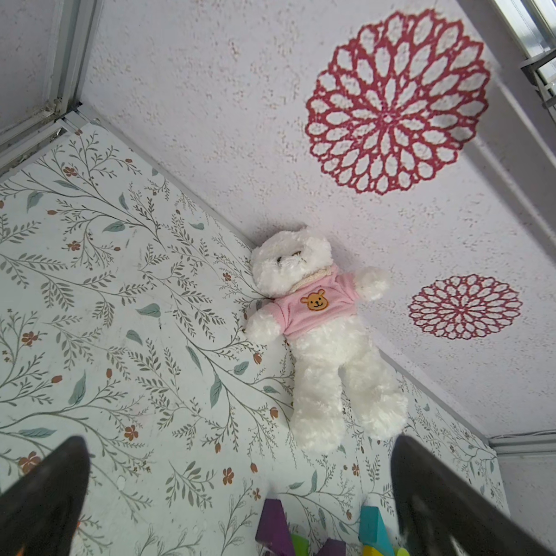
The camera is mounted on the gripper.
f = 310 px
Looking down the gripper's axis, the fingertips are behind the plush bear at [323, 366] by 276 millimeters.
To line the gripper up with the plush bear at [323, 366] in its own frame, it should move 111 millimeters to the right and 220 millimeters down.
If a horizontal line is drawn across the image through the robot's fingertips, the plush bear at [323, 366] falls above it.
